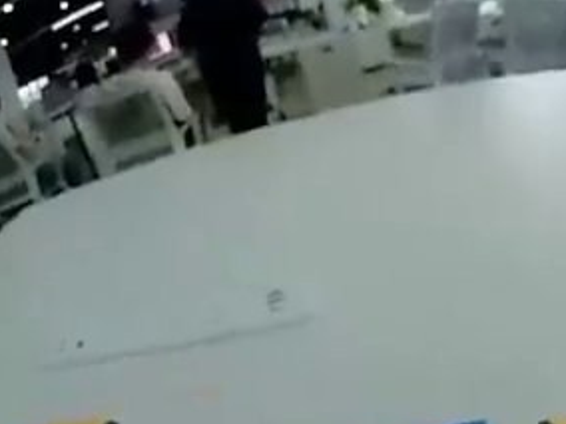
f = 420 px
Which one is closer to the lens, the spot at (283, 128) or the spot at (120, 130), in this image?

the spot at (283, 128)

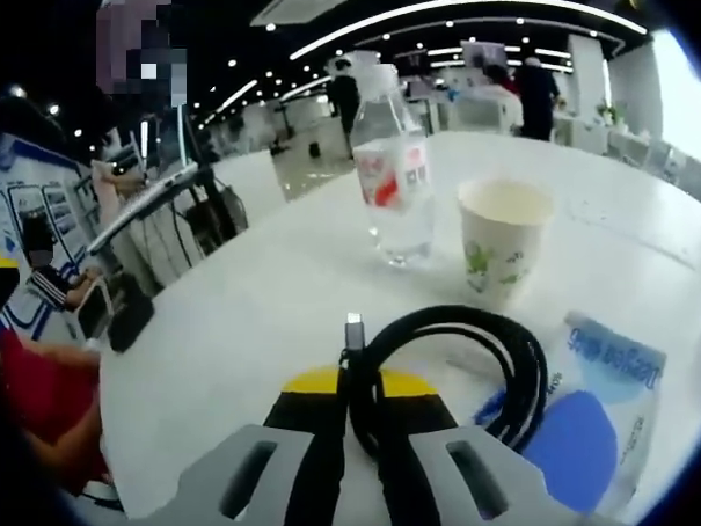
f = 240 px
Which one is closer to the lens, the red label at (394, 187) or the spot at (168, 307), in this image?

the red label at (394, 187)

